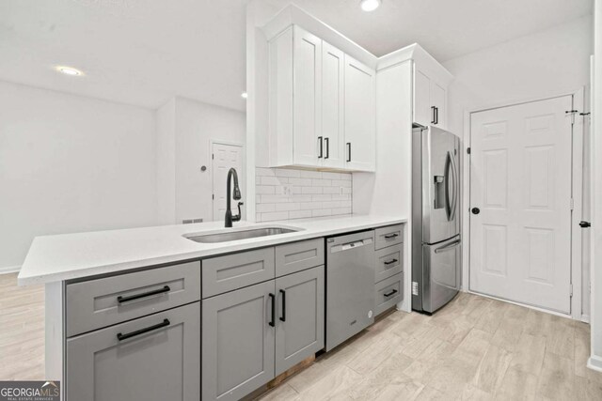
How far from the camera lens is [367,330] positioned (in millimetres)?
2305

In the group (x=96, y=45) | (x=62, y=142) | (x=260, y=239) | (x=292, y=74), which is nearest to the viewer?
(x=260, y=239)

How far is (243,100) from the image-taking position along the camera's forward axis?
4.97 m

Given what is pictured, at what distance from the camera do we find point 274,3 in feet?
7.66

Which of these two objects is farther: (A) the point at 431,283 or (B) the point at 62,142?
(B) the point at 62,142

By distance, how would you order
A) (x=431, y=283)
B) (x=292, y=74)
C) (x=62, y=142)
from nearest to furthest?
1. (x=292, y=74)
2. (x=431, y=283)
3. (x=62, y=142)

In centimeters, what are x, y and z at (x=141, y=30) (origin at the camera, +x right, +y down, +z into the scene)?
(-164, -175, 281)

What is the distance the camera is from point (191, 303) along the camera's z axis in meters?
1.20

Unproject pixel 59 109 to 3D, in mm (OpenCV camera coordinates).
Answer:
(-3846, -1455, 4371)

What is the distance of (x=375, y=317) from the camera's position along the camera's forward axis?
2496mm

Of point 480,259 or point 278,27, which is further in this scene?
point 480,259

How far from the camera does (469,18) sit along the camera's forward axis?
8.39ft

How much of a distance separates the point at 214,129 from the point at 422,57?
150 inches

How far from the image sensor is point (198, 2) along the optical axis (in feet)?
7.77

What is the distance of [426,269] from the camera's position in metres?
2.56

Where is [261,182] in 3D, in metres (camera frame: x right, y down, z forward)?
(-0.34, -0.15, 2.33)

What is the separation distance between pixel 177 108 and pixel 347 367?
15.2 ft

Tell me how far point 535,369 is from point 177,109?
5.38 meters

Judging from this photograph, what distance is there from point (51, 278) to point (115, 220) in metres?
4.72

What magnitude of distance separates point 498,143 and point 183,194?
460cm

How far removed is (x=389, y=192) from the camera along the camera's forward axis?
111 inches

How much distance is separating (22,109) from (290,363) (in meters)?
5.30

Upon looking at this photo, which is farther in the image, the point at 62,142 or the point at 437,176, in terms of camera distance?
the point at 62,142
